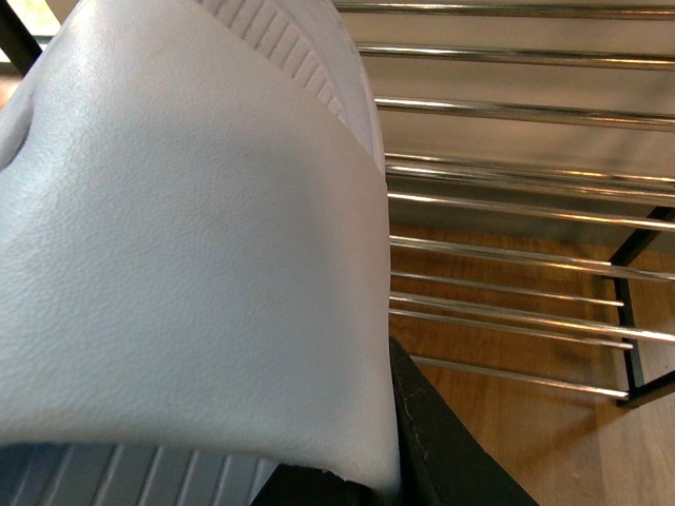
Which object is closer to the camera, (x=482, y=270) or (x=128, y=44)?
(x=128, y=44)

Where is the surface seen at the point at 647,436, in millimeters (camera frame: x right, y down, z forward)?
(376, 218, 506)

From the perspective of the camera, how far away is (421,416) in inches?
2.74

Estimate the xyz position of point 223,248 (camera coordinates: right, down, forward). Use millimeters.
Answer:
(-17, -1, 61)

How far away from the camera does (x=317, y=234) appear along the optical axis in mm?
69

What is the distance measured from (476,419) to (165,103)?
0.561m

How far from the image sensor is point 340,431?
6.3cm

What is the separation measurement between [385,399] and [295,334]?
0.076ft

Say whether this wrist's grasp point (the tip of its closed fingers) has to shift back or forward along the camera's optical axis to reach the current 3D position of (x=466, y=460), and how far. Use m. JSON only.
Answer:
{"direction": "back", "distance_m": 0.038}

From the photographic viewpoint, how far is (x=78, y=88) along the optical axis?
0.065 meters

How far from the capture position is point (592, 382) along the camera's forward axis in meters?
0.546

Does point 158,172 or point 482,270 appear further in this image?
point 482,270

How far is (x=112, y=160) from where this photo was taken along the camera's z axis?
6.1 centimetres

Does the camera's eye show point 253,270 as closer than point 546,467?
Yes

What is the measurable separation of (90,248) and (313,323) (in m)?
0.033

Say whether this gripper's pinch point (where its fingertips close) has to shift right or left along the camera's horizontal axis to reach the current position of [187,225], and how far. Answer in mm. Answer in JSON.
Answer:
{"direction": "left", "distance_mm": 29}

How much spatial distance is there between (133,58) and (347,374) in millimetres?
62

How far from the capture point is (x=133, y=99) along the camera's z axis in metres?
0.064

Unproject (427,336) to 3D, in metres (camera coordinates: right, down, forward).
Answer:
(0.126, 0.111, 0.591)

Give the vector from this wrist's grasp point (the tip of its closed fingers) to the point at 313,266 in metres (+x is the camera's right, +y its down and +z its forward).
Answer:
(-0.012, -0.021, -0.033)

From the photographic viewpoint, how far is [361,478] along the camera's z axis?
5.7 cm

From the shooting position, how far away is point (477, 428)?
1.733ft

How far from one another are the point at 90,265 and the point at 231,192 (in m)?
0.022

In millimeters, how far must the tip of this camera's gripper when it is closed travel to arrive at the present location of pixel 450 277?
550

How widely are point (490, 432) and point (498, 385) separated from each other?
0.203 ft
